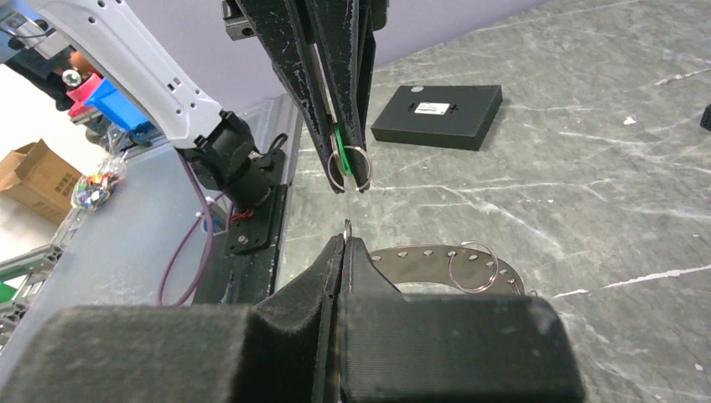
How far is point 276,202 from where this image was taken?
54.0cm

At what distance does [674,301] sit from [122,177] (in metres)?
0.958

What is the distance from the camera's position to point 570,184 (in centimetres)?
38.0

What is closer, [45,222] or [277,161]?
[277,161]

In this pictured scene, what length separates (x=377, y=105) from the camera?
2.013ft

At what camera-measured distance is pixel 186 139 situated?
1.396ft

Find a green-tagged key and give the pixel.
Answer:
[338,138]

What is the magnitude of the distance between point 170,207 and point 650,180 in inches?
27.44

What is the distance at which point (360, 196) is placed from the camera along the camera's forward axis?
48.9 cm

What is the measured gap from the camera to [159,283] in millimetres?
532

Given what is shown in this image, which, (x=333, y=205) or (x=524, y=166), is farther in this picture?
(x=333, y=205)

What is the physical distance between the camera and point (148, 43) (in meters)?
0.380

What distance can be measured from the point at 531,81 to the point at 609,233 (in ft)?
0.843

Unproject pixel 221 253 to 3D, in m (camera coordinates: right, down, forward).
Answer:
(-0.200, 0.077, 0.516)

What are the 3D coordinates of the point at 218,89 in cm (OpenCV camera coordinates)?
(-29.7, -22.8, 74.9)

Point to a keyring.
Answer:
(474, 268)

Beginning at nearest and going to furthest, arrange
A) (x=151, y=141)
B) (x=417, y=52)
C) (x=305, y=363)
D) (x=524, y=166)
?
(x=305, y=363)
(x=524, y=166)
(x=417, y=52)
(x=151, y=141)

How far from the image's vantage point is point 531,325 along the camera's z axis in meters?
0.032

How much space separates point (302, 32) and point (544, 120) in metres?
0.408
